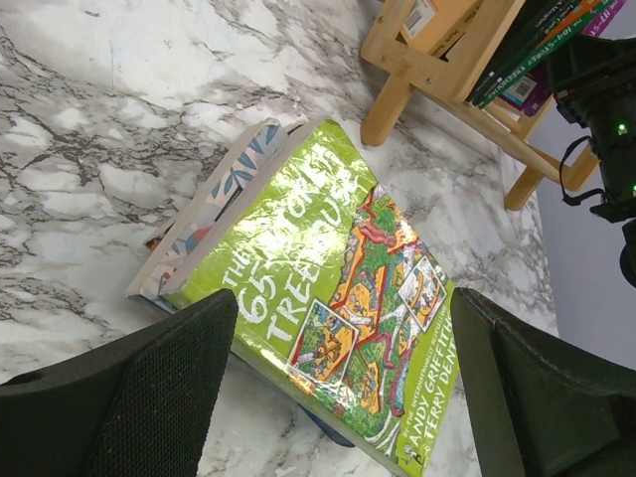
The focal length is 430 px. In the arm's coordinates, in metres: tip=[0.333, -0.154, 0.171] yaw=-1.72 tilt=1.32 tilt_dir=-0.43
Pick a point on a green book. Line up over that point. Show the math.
Green book: at (320, 257)
Going straight down, the gripper lands at: (148, 334)
Error right in the image ~ 0.050 m
Error up in the image ~ 0.038 m
Image right, in the arm's axes = (cos(yaw), sin(yaw)) = (cos(-1.72), sin(-1.72)) = (-0.149, -0.989)
Image up, in the arm's axes = (-sin(yaw), cos(yaw)) = (0.989, -0.149)
Move = error right * image right + error up * image up = 0.050 * (-0.149, -0.989) + 0.038 * (0.989, -0.149) = (0.030, -0.055) m
Target = tip + move = (0.333, -0.154) + (0.030, -0.055) = (0.363, -0.209) m
Distance to move = sqrt(0.030**2 + (-0.055)**2) = 0.063 m
Lined up to begin with (within 0.02 m)? 0.063 >= 0.02, so no
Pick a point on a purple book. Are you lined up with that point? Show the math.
Purple book: at (528, 94)
Going straight down, the gripper lands at: (148, 334)
Error right in the image ~ 0.304 m
Error up in the image ~ 0.267 m
Image right, in the arm's axes = (cos(yaw), sin(yaw)) = (cos(-1.72), sin(-1.72)) = (-0.149, -0.989)
Image up, in the arm's axes = (-sin(yaw), cos(yaw)) = (0.989, -0.149)
Move = error right * image right + error up * image up = 0.304 * (-0.149, -0.989) + 0.267 * (0.989, -0.149) = (0.219, -0.340) m
Target = tip + move = (0.333, -0.154) + (0.219, -0.340) = (0.552, -0.494) m
Distance to move = sqrt(0.219**2 + (-0.340)**2) = 0.404 m
Lined up (within 0.02 m)? 0.404 >= 0.02, so no
